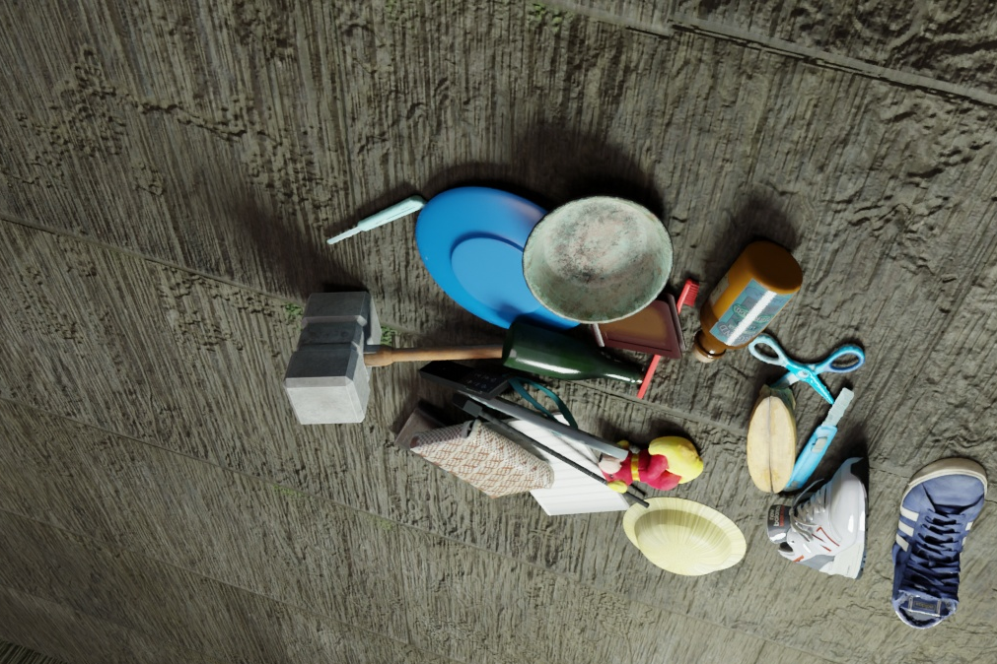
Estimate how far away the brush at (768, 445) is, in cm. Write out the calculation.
Opposite edges: (774, 387), (769, 492)
True size across the view ≈ 12.8 cm
Apparent size = √((774 - 769)² + (492 - 387)²) = 105 px
Focal length ≈ 900 px
Depth = focal length · true size / apparent size = 900 · 12.8 / 105 = 109.7 cm
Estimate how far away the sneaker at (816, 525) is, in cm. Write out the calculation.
Opposite edges: (853, 456), (853, 579)
True size across the view ≈ 15.7 cm
Apparent size = 579 - 456 = 123 px
Depth = focal length · true size / apparent size = 900 · 15.7 / 123 = 114.9 cm
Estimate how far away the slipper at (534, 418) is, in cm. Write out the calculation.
Opposite edges: (458, 388), (627, 455)
True size across the view ≈ 22.9 cm
Apparent size = √((627 - 458)² + (455 - 388)²) = 182 px
Depth = focal length · true size / apparent size = 900 · 22.9 / 182 = 113.2 cm
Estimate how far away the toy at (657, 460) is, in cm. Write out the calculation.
Opposite edges: (601, 471), (702, 459)
True size across the view ≈ 13.5 cm
Apparent size = √((702 - 601)² + (471 - 459)²) = 102 px
Depth = focal length · true size / apparent size = 900 · 13.5 / 102 = 119.1 cm
